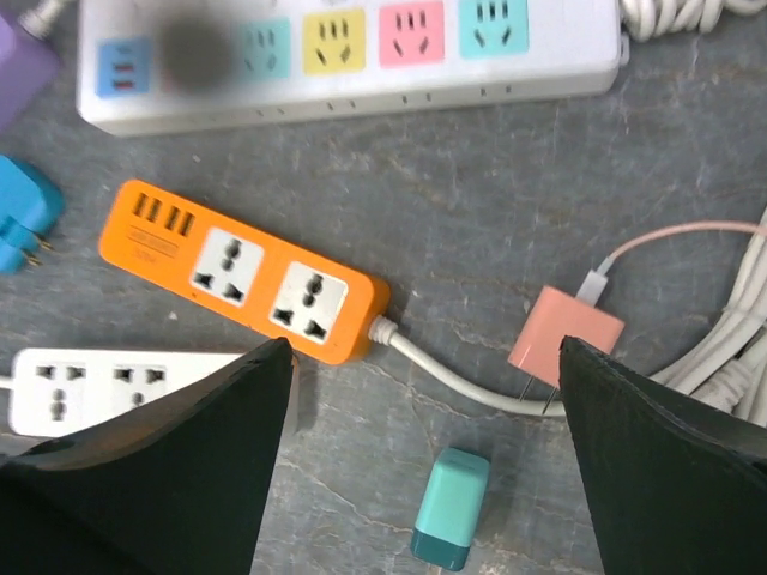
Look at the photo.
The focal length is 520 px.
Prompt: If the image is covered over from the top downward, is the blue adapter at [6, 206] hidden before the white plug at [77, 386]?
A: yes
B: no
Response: A

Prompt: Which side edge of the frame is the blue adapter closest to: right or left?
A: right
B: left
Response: B

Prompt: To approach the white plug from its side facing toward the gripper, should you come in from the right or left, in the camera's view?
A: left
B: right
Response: B

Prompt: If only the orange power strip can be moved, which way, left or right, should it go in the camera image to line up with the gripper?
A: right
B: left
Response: A

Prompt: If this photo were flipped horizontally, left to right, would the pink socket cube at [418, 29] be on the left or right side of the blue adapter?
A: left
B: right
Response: A

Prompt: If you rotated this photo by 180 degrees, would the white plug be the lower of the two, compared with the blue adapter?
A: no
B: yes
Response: A

